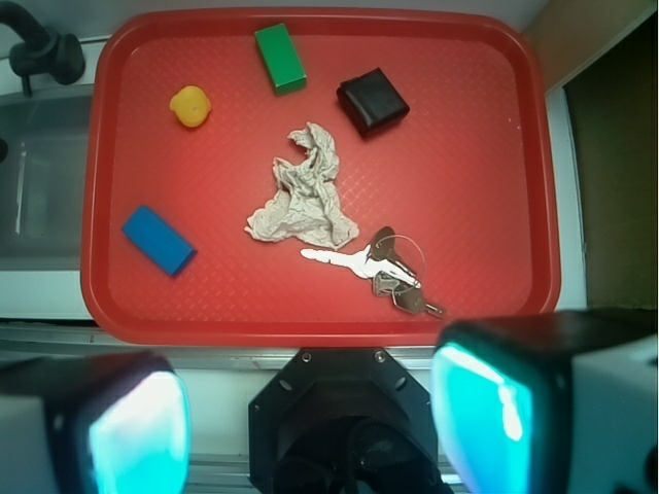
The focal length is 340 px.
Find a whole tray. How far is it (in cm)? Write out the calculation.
Pixel: (534, 154)
Edges: (87, 178), (552, 178)
Size in pixels = 552 - 87 = 465 px
True size ≈ 39.9 cm
Depth = focal length × true size / size in pixels = 340 × 39.9 / 465 = 29.2 cm
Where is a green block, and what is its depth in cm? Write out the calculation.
Pixel: (280, 57)
Edges: (264, 65), (297, 53)
Size in pixels = √((297 - 264)² + (65 - 53)²) = 35 px
True size ≈ 3.1 cm
Depth = focal length × true size / size in pixels = 340 × 3.1 / 35 = 30.1 cm
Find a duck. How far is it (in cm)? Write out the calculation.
Pixel: (191, 105)
Edges: (177, 119), (205, 94)
Size in pixels = √((205 - 177)² + (119 - 94)²) = 38 px
True size ≈ 3.1 cm
Depth = focal length × true size / size in pixels = 340 × 3.1 / 38 = 27.7 cm
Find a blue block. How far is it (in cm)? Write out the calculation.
Pixel: (157, 240)
Edges: (131, 215), (185, 265)
Size in pixels = √((185 - 131)² + (265 - 215)²) = 74 px
True size ≈ 6.1 cm
Depth = focal length × true size / size in pixels = 340 × 6.1 / 74 = 28.0 cm
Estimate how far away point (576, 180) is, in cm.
30.4
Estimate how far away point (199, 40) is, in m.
0.304
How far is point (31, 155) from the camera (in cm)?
31.0
